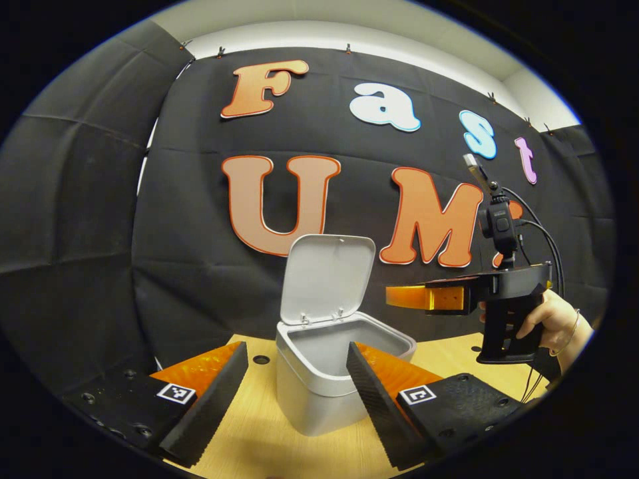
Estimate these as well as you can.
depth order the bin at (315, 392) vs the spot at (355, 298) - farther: spot at (355, 298)
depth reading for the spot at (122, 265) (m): 0.458
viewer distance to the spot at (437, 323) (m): 0.730
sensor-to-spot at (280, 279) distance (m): 0.679
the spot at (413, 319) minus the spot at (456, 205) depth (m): 0.105
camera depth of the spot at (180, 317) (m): 0.615
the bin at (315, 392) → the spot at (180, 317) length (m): 0.630
